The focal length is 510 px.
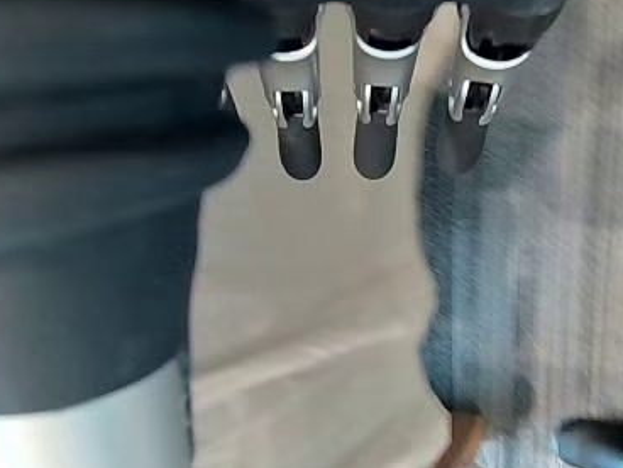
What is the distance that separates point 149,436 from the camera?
0.067m

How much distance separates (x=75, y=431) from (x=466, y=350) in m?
0.660

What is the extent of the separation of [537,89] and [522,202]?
130 millimetres

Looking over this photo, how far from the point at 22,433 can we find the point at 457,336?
659 millimetres

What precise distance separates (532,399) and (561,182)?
0.278 metres

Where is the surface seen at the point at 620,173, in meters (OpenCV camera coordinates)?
(0.349, -0.068, 0.568)

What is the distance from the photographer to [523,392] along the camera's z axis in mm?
636

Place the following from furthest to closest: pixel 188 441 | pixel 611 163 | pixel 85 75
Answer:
pixel 611 163 → pixel 188 441 → pixel 85 75

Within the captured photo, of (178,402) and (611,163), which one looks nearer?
(178,402)

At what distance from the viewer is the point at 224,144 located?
63 millimetres

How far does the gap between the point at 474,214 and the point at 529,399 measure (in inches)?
9.93

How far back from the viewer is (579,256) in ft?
1.947

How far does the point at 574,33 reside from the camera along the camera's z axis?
583 mm

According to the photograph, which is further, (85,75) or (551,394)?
(551,394)

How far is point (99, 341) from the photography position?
0.061 m

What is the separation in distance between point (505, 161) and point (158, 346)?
62.6cm

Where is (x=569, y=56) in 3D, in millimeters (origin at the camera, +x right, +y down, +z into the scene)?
(292, -198, 586)

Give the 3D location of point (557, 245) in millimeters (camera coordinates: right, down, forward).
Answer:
(298, 13, 604)

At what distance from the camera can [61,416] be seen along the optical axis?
2.41 inches

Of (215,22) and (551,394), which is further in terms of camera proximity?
(551,394)

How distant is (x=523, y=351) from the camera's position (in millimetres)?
627

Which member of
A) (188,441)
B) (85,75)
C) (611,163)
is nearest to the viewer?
(85,75)

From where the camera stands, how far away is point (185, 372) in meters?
0.073
